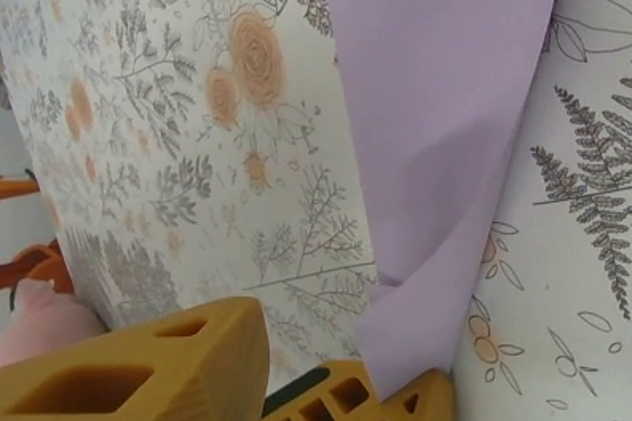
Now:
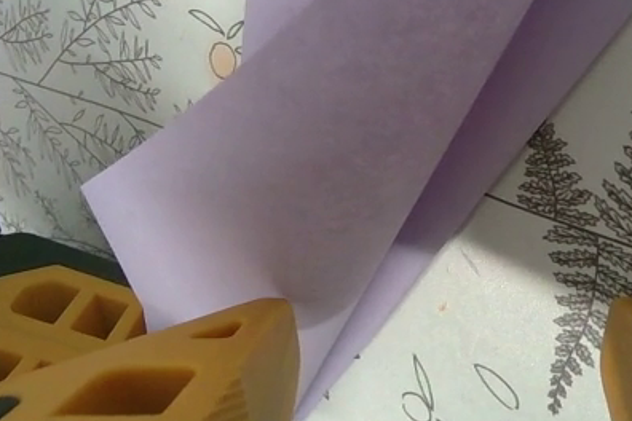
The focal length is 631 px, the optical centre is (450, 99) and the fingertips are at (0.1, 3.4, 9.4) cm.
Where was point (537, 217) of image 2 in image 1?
[561, 202]
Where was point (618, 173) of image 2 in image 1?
[581, 156]
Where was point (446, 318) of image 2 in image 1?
[551, 292]
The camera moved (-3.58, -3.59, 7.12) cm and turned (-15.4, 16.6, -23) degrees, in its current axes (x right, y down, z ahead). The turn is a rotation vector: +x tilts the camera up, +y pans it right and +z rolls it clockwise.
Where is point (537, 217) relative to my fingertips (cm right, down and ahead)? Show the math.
Match in image 1: (561, 202)
Lens distortion: small
Without the rotation = (561, 202) rotated by (15.4, -16.6, 23) degrees = (366, 33)
Disparity in y = 33 - 217 = -184 px
Pixels from centre = 33 - 99 = -66 px
Depth = (focal length · move down - pixels from centre · move ahead) / disparity = (631 · (-3.59) - (-66) · 7.12) / (-184) = (-2265.29 - (-469.92)) / (-184) = -1795.37 / (-184) = 9.8 cm
Right of the camera = (x - centre x) · depth / focal length = (537 - 450) · 9.8 / 631 = 1.4 cm
Down from the camera = (y - centre y) · depth / focal length = (217 - 99) · 9.8 / 631 = 1.8 cm
Offset = (right, down, depth) - fingertips = (1.4, 1.8, 9.8) - (0.1, 3.4, 9.4) = (1.3, -1.6, 0.4) cm
Between the fingers? maybe
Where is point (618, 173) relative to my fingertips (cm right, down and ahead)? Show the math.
Match in image 1: (581, 156)
Lens distortion: small
Without the rotation = (581, 156) rotated by (15.4, -16.6, 23) degrees = (402, -1)
Disparity in x = 402 - 618 = -216 px
Pixels from centre = 402 - 450 = -48 px
Depth = (focal length · move right - pixels from centre · move ahead) / disparity = (631 · (-3.58) - (-48) · 7.12) / (-216) = (-2258.98 - (-341.76)) / (-216) = -1917.22 / (-216) = 8.9 cm
Right of the camera = (x - centre x) · depth / focal length = (618 - 450) · 8.9 / 631 = 2.4 cm
Down from the camera = (y - centre y) · depth / focal length = (173 - 99) · 8.9 / 631 = 1.0 cm
Offset = (right, down, depth) - fingertips = (2.4, 1.0, 8.9) - (0.1, 3.4, 9.4) = (2.3, -2.4, -0.5) cm
Between the fingers? no
